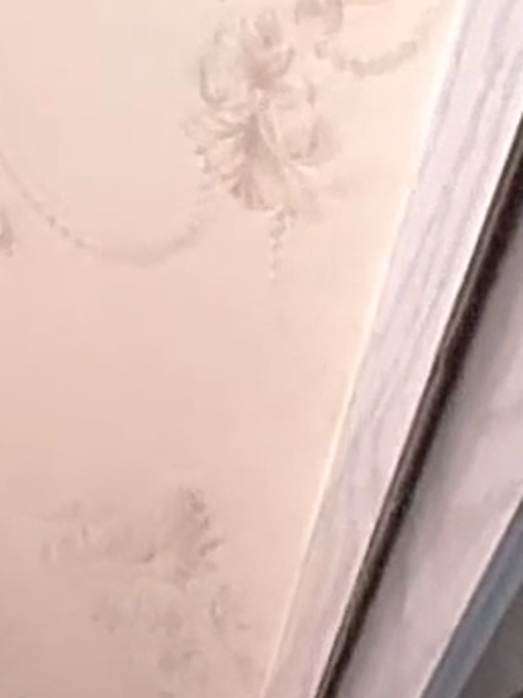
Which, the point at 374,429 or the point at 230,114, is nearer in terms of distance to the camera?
the point at 374,429

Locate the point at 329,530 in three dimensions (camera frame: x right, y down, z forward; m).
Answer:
(0.026, 0.069, 0.494)

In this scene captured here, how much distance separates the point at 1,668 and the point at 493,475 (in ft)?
3.590

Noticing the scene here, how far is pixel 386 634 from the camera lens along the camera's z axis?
53.4 centimetres

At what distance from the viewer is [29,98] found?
0.598 meters

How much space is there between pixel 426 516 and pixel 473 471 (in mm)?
40

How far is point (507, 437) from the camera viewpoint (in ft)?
1.321

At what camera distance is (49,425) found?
125.7 centimetres

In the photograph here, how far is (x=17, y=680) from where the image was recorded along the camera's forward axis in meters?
1.401

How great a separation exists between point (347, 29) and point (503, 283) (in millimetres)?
115

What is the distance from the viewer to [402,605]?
511mm

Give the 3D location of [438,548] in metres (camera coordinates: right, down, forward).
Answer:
(0.063, 0.071, 0.468)

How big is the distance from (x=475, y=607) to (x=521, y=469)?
10.2 centimetres

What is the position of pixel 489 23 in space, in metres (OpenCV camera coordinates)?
(0.055, -0.079, 0.300)

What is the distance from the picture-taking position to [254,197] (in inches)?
19.99

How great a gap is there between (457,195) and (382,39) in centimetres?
9.7

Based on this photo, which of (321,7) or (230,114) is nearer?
(321,7)

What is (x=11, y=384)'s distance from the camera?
124.3 centimetres

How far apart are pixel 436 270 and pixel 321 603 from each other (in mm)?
214

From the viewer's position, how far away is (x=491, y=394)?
39.4 centimetres

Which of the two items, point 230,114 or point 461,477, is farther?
point 230,114
